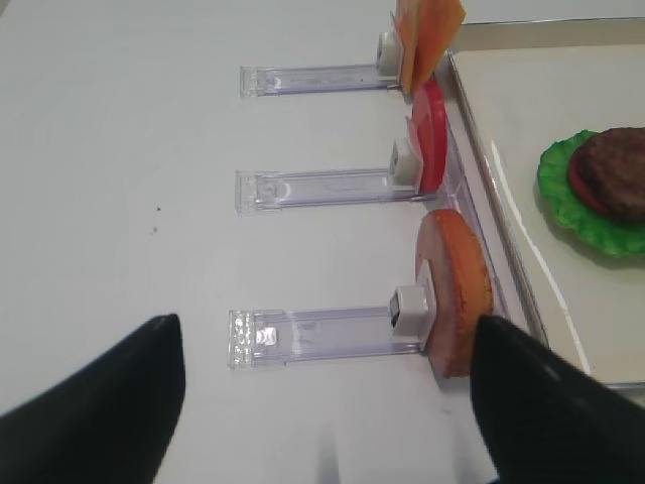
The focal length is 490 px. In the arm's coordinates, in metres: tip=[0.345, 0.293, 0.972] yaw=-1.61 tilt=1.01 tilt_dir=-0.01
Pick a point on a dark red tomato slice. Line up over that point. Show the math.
Dark red tomato slice: pixel (583, 194)
Going straight down, the gripper lands at: (340, 476)
Offset right in the image ~ 0.181 m
Offset up in the image ~ 0.176 m
Image right, in the arm's axes = (cos(yaw), sin(yaw)) = (cos(-1.61), sin(-1.61)) = (-0.039, -0.999)
Image up, in the arm's axes = (-sin(yaw), cos(yaw)) = (0.999, -0.039)
Move = offset right * image right + offset up * image up = 0.181 * (-0.039, -0.999) + 0.176 * (0.999, -0.039) = (0.169, -0.188) m
New position = tip + move = (0.345, 0.293) + (0.169, -0.188) = (0.514, 0.105) m
Length of the move = sqrt(0.169**2 + (-0.188)**2) = 0.253 m
Already lined up (within 0.02 m)? 0.253 >= 0.02, so no
